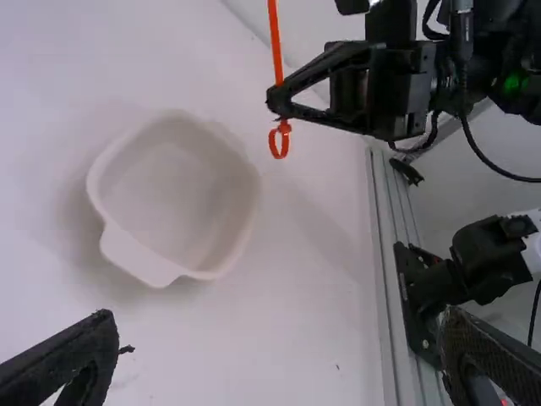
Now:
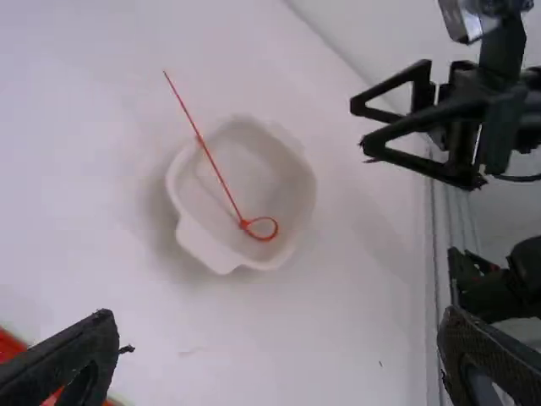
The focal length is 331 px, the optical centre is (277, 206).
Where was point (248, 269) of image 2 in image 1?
[189, 280]
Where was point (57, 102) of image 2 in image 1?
out of view
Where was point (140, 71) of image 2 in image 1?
[50, 61]
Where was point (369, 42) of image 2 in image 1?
[304, 45]
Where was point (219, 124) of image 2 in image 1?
[149, 121]
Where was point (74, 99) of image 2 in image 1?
out of view
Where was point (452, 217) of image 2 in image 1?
[392, 213]
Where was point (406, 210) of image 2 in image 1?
[349, 208]
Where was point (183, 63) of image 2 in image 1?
[105, 56]
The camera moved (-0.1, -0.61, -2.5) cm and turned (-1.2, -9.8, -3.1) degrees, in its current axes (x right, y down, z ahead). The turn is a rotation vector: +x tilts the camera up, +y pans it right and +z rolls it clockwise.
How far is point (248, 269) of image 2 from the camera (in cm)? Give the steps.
In image 1: (189, 280)
Lens distortion: small
Corrected for the turn = (189, 280) rotated by (1.2, 9.8, 3.1) degrees = (244, 267)
Shift in x = 244 - 248 = -4 px, too small to triangulate
Depth by eye ≈ 33.6 cm
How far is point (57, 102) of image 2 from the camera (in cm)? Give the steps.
In image 1: out of view, so can't triangulate
Depth by eye ≈ 30.6 cm
